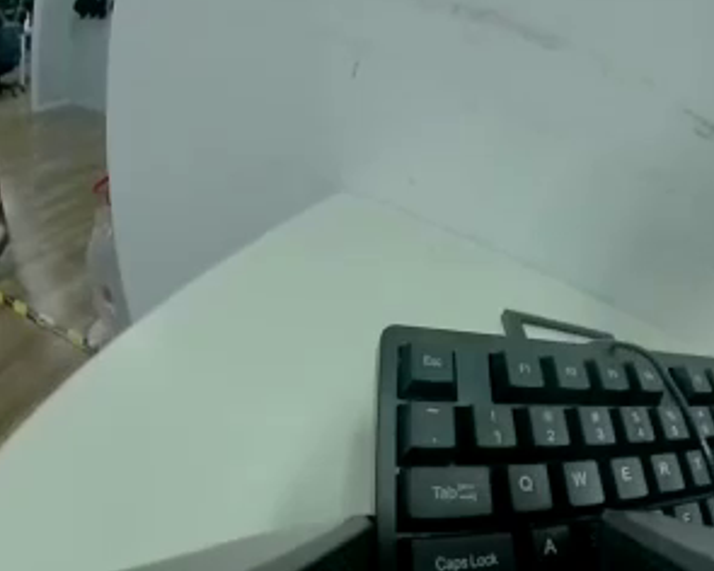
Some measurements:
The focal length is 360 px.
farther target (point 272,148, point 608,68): point 272,148
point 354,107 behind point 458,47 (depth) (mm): 93
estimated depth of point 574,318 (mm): 407
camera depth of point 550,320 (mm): 362
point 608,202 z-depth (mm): 406
